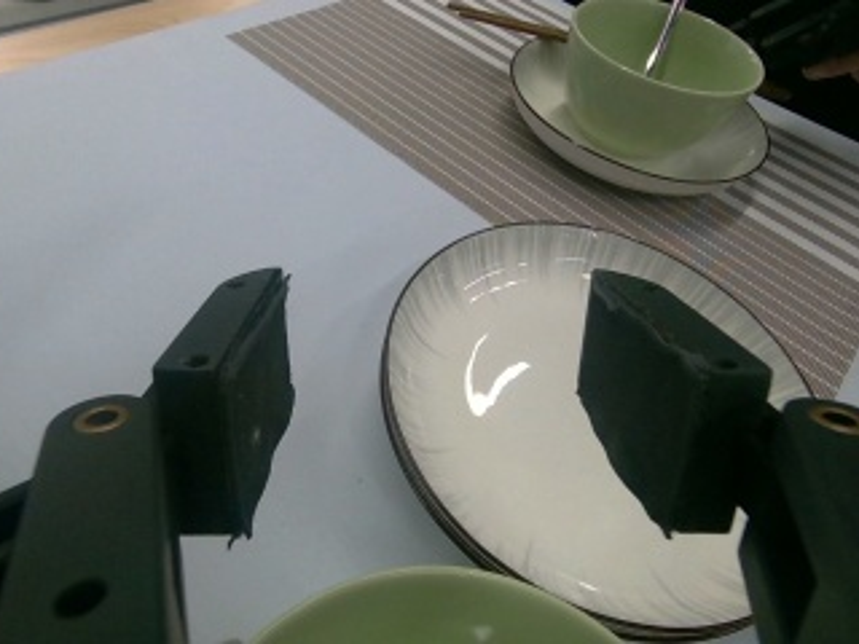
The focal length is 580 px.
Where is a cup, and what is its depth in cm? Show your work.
Position in the image: (642, 114)
Edges: (567, 79), (761, 79)
Size in pixels = 761 - 567 = 194 px
Real size ~ 11.6 cm
Depth = focal length * real size / size in pixels = 580 * 11.6 / 194 = 34.7 cm
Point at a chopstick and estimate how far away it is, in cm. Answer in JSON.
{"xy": [548, 33], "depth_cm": 43.0}
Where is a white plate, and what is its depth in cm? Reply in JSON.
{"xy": [516, 484], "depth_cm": 22.9}
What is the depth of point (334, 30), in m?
0.458
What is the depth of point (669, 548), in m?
0.219
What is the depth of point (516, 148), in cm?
39.0
